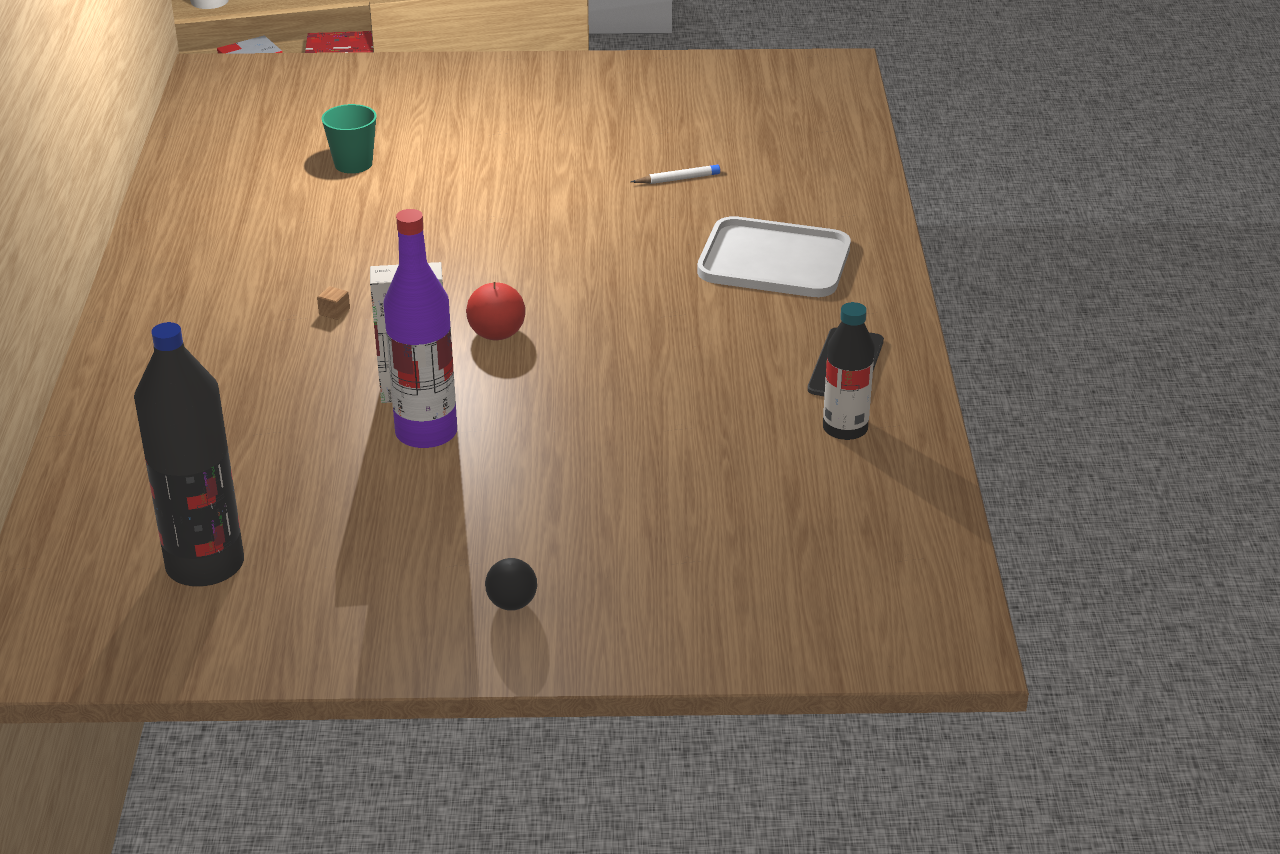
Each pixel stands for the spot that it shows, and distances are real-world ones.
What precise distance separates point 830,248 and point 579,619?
2.713ft

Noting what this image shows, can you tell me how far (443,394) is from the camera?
2443 millimetres

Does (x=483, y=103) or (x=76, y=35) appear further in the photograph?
(x=483, y=103)

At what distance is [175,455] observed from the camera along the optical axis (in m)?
2.165

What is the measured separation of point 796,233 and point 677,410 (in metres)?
0.449

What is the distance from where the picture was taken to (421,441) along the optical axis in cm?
247.1

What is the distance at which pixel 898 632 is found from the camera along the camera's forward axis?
2.211 metres

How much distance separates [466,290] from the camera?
9.047ft

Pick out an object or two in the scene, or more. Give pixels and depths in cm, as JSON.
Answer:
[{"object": "block", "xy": [333, 303], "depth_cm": 268.5}, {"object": "tray", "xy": [774, 256], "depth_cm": 282.0}]

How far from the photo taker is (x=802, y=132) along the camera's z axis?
122.46 inches

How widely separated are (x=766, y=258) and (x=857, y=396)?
1.384ft

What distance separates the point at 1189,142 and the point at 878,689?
8.744ft

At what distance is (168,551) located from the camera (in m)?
2.257

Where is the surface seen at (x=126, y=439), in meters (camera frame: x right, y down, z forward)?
(-0.622, 0.015, 2.491)

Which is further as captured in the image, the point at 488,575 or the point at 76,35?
the point at 76,35

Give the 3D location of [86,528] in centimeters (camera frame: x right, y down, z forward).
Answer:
(-63.3, 11.6, 235.5)

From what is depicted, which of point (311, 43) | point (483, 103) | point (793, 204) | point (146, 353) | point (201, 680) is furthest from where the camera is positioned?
point (311, 43)

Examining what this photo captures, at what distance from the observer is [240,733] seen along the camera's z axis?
3.029 metres
